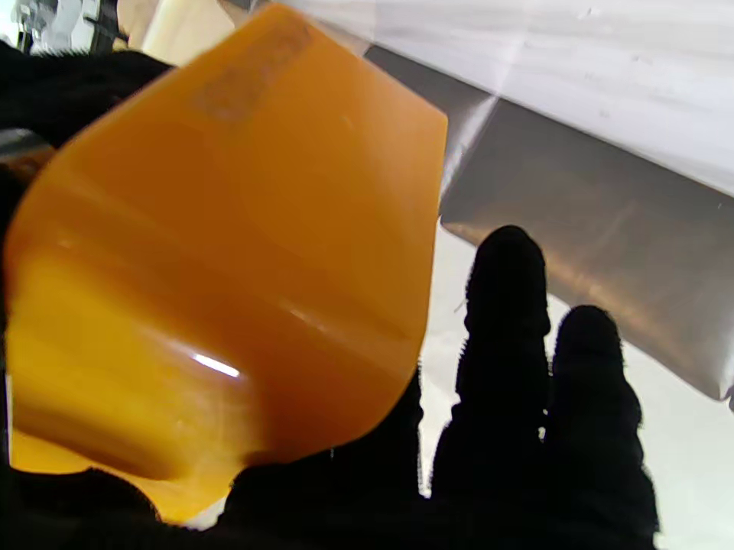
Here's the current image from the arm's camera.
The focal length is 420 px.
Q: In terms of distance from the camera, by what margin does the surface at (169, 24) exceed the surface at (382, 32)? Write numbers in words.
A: Twenty-nine centimetres
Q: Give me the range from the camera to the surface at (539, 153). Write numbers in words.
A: Fifty-one centimetres
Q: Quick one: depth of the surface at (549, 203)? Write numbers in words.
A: Fifty-one centimetres
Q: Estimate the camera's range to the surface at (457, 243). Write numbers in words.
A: Fifty-seven centimetres
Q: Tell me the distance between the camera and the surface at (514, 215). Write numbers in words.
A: Fifty-three centimetres
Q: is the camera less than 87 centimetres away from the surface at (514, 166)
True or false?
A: True
